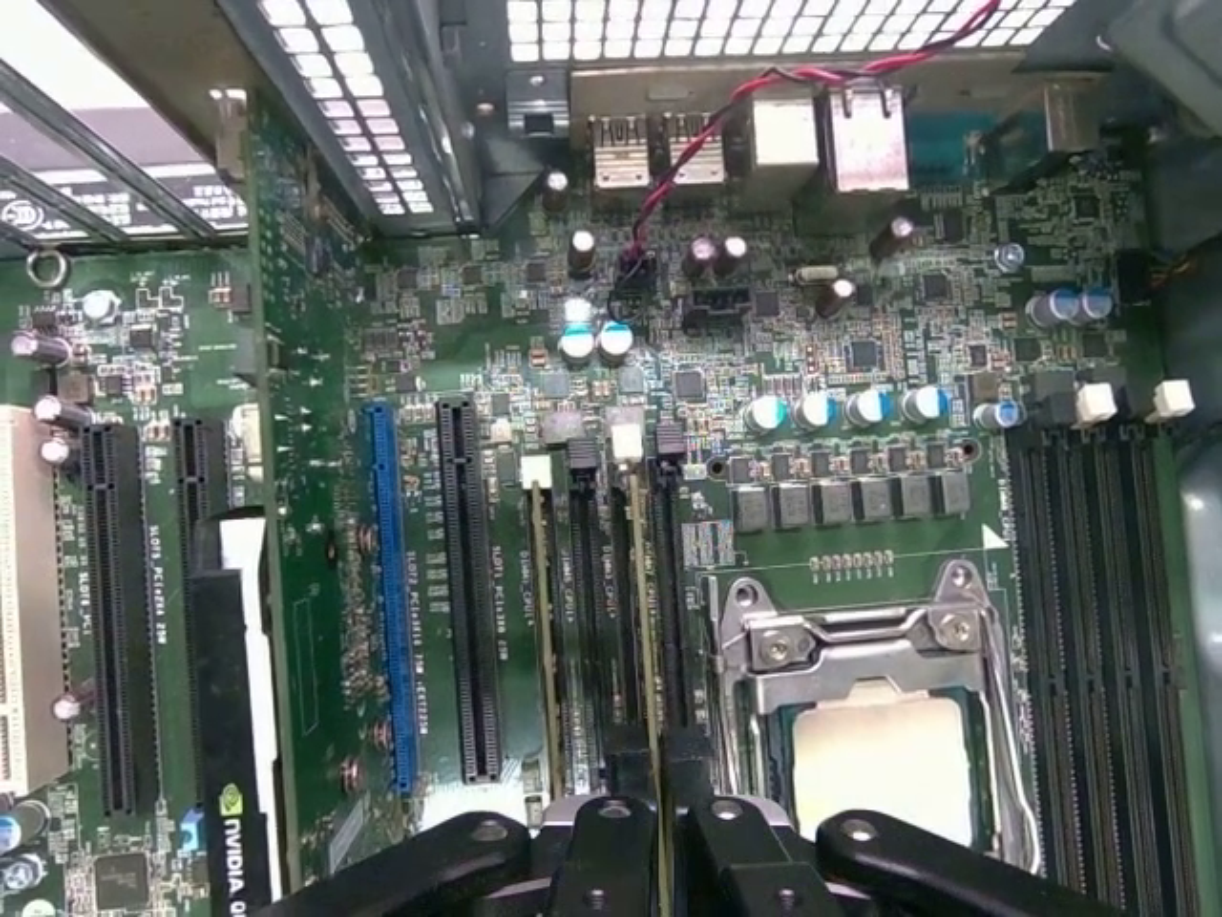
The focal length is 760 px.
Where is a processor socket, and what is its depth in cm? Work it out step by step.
Pixel: (869, 747)
Opposite edges: (718, 734), (1014, 714)
Apparent size = √((1014 - 718)² + (734 - 714)²) = 297 px
Real size ≈ 7.4 cm
Depth = focal length × real size / apparent size = 760 × 7.4 / 297 = 18.9 cm
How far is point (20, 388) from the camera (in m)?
0.177
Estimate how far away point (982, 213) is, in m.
0.198
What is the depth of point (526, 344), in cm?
18.8
